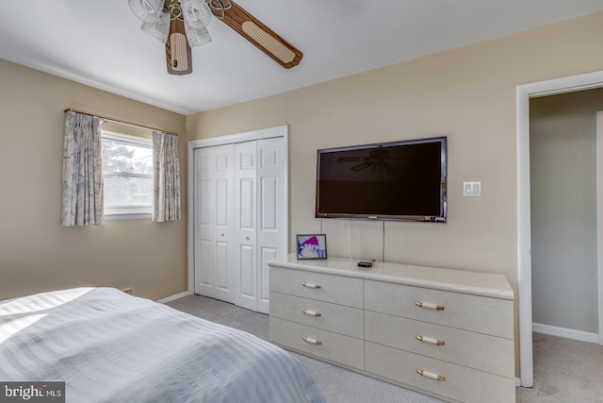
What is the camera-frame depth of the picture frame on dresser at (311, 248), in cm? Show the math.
Edges: (296, 246), (326, 246)
Actual size across the line of sight ≈ 28.4 cm
Apparent size = 326 - 296 = 30 px
Focal length ≈ 290 px
Depth = focal length * actual size / apparent size = 290 * 28.4 / 30 = 274.5 cm
